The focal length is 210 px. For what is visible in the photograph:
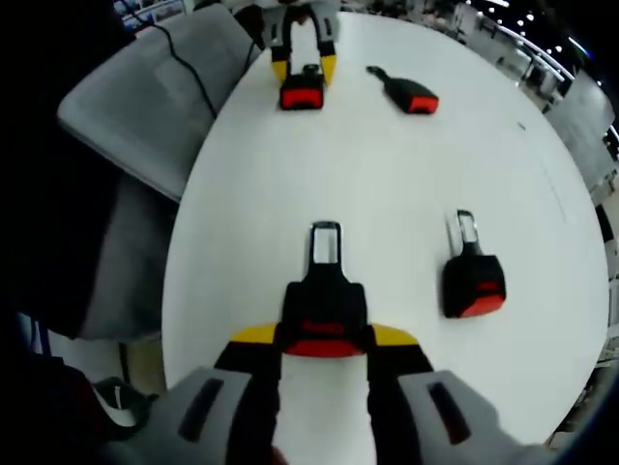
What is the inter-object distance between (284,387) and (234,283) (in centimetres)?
8.4

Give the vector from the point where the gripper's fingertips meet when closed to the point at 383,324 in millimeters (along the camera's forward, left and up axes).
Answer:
(1, -42, 3)

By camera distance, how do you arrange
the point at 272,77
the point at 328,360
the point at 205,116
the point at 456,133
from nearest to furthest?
the point at 328,360 < the point at 456,133 < the point at 205,116 < the point at 272,77

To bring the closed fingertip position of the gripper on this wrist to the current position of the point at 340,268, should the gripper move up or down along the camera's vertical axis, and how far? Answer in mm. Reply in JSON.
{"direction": "up", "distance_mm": 41}

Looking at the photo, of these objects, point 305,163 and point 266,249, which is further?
point 305,163

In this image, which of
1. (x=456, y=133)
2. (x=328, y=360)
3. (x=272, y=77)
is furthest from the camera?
(x=272, y=77)

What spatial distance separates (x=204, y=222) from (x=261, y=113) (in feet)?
0.484

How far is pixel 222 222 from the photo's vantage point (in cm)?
15.7

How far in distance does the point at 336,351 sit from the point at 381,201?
0.116 metres

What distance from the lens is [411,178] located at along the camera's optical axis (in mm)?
167

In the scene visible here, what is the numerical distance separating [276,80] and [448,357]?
39.1cm

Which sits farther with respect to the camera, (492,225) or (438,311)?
(492,225)

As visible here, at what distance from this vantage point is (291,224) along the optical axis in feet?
0.507

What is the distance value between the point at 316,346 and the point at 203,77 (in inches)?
14.59

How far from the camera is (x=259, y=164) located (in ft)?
0.582

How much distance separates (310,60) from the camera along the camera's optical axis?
0.274 meters

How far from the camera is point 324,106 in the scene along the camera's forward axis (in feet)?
0.684

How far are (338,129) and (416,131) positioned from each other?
3.63 inches

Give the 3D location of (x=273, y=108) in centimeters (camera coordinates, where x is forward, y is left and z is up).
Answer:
(21.1, 5.3, 15.8)

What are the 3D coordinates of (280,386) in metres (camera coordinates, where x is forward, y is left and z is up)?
(0.113, 0.024, -0.102)

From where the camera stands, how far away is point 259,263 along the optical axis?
144 mm

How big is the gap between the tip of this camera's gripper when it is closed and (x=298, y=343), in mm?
26

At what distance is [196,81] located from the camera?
19.7 centimetres

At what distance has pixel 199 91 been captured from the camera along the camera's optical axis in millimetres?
207

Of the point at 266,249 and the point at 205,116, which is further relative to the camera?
the point at 205,116

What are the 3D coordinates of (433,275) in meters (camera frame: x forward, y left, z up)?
(0.136, -0.089, -0.029)

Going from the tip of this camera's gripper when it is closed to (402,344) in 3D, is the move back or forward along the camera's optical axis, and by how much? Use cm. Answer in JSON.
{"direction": "back", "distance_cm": 4.6}
